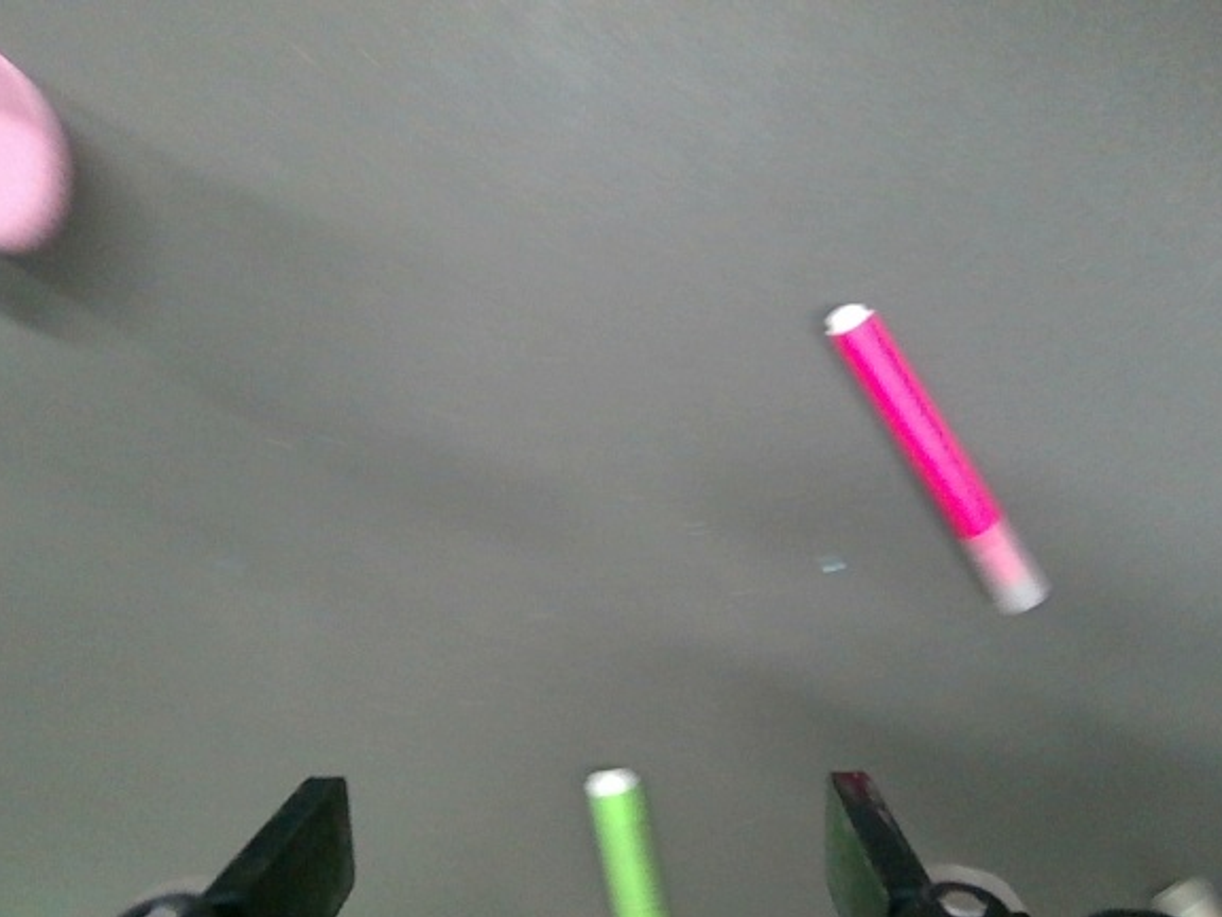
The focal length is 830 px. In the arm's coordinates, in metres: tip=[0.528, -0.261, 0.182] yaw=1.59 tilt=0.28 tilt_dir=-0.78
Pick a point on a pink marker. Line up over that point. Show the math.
Pink marker: pixel (1006, 567)
Spot straight below the gripper: (708, 543)
Offset right in the picture: about 0.116 m
Offset up in the picture: about -0.003 m
Picture right, in the arm's axes = (cos(yaw), sin(yaw)) = (cos(1.59), sin(1.59)) = (-0.019, 1.000)
Picture up, in the arm's axes = (-sin(yaw), cos(yaw)) = (-1.000, -0.019)
Move = offset right * picture right + offset up * picture up = 0.116 * (-0.019, 1.000) + (-0.003) * (-1.000, -0.019) = (0.001, 0.116) m
Target = tip + move = (0.528, -0.261) + (0.001, 0.116) = (0.529, -0.145) m
Distance to move = sqrt(0.001^2 + 0.116^2) = 0.116 m
Lined up already (within 0.02 m)? 0.116 >= 0.02, so no
